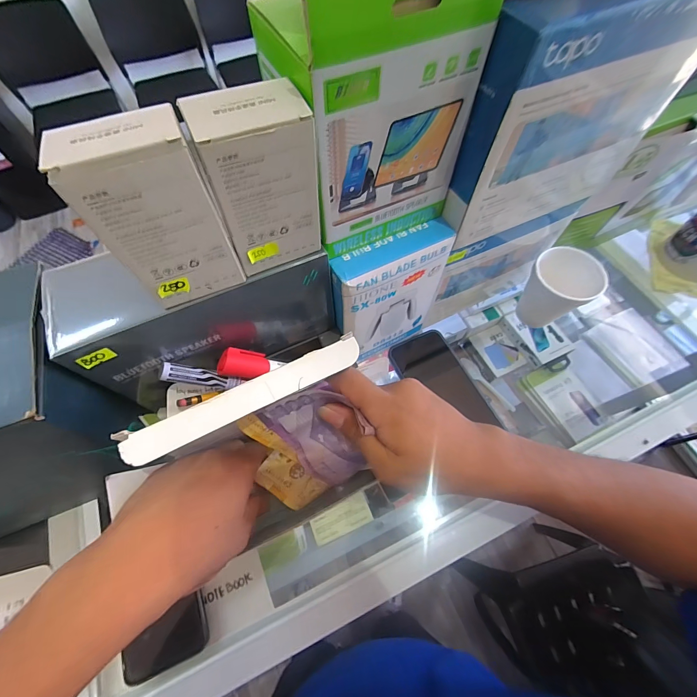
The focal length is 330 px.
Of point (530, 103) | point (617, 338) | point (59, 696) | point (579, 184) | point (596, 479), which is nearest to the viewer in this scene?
point (59, 696)

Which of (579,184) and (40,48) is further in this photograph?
(40,48)

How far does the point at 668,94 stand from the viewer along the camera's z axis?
25.0 cm

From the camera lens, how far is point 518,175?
249 mm

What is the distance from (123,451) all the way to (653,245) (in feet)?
2.305

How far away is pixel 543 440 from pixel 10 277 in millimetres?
803

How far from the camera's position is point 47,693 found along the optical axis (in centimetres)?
14.1

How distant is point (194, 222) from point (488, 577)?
1085mm

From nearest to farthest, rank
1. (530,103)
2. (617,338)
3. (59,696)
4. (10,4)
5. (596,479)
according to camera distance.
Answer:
1. (59,696)
2. (530,103)
3. (596,479)
4. (617,338)
5. (10,4)

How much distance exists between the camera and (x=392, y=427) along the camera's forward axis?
0.229 meters

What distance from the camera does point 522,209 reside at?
293 mm

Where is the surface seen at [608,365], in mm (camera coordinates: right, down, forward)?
(549, 35, 688)

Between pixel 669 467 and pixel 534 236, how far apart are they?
65.05 inches

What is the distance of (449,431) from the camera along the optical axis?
0.243 metres

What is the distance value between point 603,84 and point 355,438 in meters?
0.287

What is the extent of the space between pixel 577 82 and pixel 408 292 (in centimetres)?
18.2

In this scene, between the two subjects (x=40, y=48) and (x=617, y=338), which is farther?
(x=40, y=48)

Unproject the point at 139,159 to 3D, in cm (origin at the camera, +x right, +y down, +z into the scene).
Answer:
(-9.4, -8.5, 14.6)

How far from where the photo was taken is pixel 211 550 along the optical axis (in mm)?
205

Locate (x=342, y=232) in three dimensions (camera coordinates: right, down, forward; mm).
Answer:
(-5, -89, 250)

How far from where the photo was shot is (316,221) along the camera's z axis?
22.5 cm

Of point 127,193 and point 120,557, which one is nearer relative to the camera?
point 127,193

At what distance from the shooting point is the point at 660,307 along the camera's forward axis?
467mm
